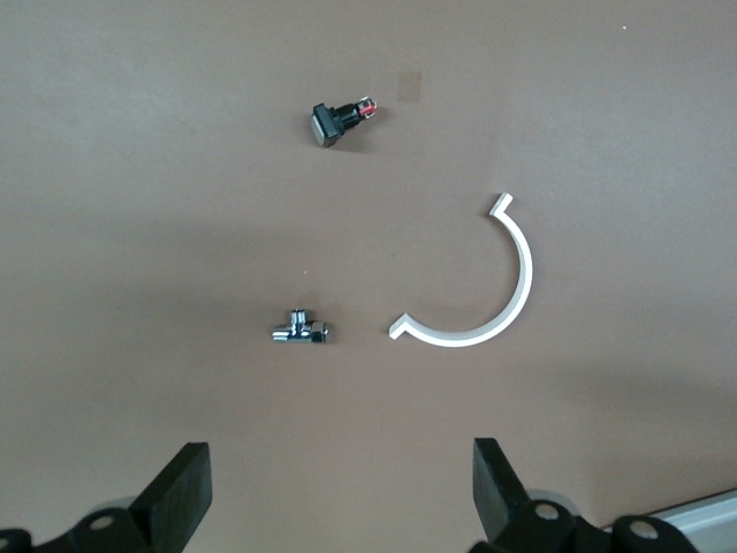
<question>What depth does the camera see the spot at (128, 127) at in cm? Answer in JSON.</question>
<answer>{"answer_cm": 47.4}</answer>
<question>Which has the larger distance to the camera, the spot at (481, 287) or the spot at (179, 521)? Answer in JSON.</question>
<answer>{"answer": "spot at (481, 287)"}</answer>
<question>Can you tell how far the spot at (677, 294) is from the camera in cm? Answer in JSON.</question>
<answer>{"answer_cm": 47.7}</answer>
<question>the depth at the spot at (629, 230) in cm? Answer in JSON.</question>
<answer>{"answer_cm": 46.7}</answer>
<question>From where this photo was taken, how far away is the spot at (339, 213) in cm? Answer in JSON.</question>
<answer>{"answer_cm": 48.0}</answer>
